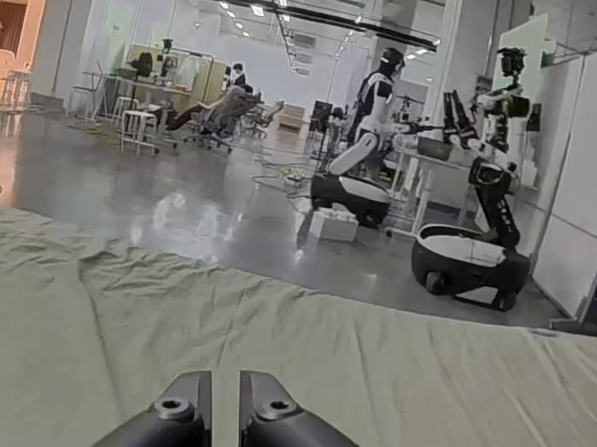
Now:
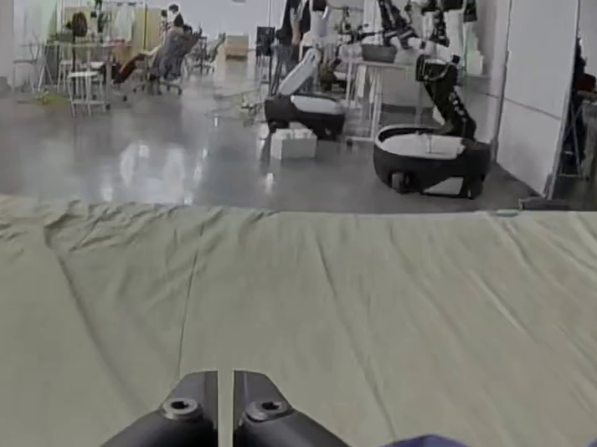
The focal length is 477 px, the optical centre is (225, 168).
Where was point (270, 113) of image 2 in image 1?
[316, 189]
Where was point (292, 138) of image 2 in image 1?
[334, 219]
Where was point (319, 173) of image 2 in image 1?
[353, 258]
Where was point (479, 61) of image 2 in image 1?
[532, 172]
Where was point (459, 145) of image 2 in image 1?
[500, 254]
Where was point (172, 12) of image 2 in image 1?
[236, 71]
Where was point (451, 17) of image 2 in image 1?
[515, 123]
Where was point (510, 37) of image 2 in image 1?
[567, 152]
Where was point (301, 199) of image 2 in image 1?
[333, 281]
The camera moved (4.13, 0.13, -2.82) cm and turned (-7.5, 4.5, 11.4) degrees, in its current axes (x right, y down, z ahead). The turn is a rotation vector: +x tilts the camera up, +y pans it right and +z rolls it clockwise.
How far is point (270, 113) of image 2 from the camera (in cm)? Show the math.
Same point in image 1: (316, 189)
Lens distortion: small
With the camera's turn undone = (316, 189) rotated by (7.5, -4.5, -11.4) degrees = (274, 112)
Shift in x = 274 - 270 = 4 px, too small to triangulate
Depth: about 411.4 cm
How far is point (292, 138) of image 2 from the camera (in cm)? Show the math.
Same point in image 1: (334, 219)
Lens distortion: small
With the camera's turn undone = (334, 219) rotated by (7.5, -4.5, -11.4) degrees = (297, 138)
Shift in x = 297 - 292 = 5 px, too small to triangulate
Depth: about 346.9 cm
